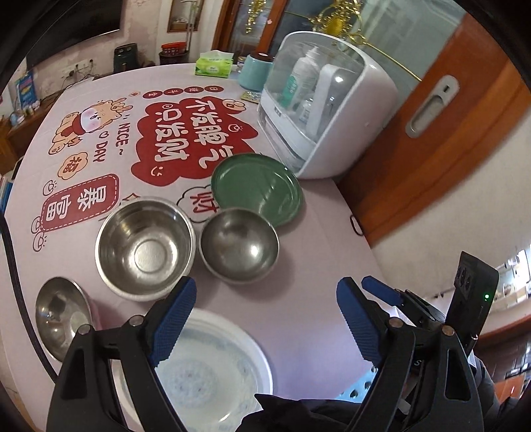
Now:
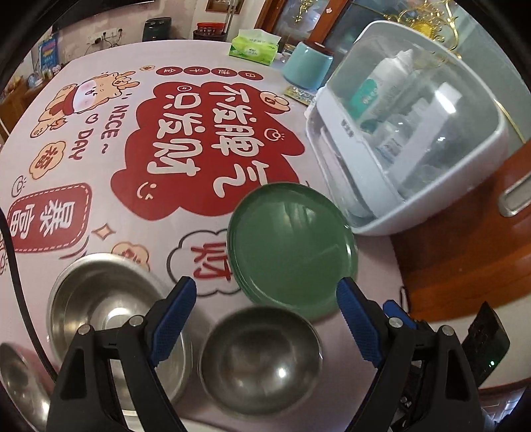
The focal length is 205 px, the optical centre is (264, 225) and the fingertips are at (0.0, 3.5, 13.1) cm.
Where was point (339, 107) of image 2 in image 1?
[271, 99]
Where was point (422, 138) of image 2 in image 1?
[319, 103]
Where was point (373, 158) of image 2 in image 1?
[293, 125]
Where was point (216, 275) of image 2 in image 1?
[207, 209]
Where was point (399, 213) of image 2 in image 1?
[316, 153]
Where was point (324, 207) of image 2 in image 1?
[272, 164]
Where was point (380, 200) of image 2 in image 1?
[304, 149]
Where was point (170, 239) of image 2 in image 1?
[176, 194]
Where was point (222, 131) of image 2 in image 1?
[199, 130]
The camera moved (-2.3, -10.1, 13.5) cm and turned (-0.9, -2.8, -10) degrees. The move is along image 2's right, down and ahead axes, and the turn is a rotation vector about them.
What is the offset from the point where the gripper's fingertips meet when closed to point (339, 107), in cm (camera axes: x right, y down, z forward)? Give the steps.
In image 1: (271, 99)
Lens distortion: too large to triangulate
Depth by eye ≈ 23.7 cm
Right of the camera ≈ 10.4 cm
Down from the camera ≈ -16.4 cm
Offset = (right, down, depth) − fingertips = (10.4, -16.4, 23.7) − (0.0, 3.5, 13.1) = (10.4, -19.9, 10.6) cm
Would closing now pinch that exact spot? no
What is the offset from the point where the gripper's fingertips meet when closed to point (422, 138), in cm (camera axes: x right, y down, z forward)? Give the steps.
In image 1: (319, 103)
Lens distortion: too large to triangulate
Depth by eye ≈ 15.0 cm
Right of the camera ≈ 16.4 cm
Down from the camera ≈ -8.9 cm
Offset = (right, down, depth) − fingertips = (16.4, -8.9, 15.0) − (0.0, 3.5, 13.1) = (16.4, -12.4, 1.9) cm
Would closing now pinch that exact spot? no
